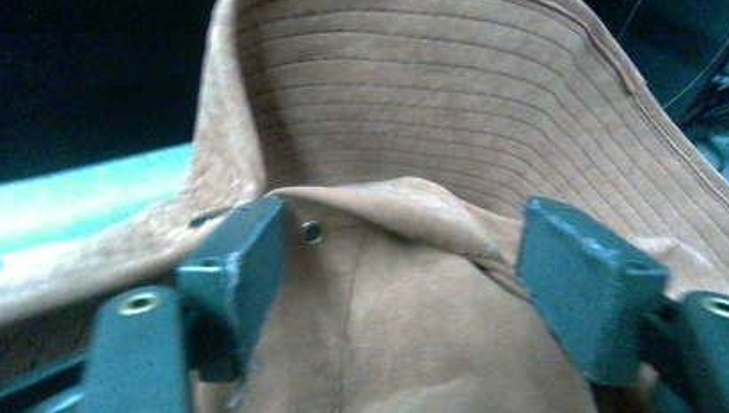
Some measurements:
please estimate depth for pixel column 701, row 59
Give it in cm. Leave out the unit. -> 112.6
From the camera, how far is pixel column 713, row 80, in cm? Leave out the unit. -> 118.9
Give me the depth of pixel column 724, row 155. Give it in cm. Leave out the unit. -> 144.9
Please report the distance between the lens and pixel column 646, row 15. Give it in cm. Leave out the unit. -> 117.6
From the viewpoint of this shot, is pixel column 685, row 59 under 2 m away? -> yes
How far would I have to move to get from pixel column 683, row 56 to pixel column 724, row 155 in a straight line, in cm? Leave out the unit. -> 55.9
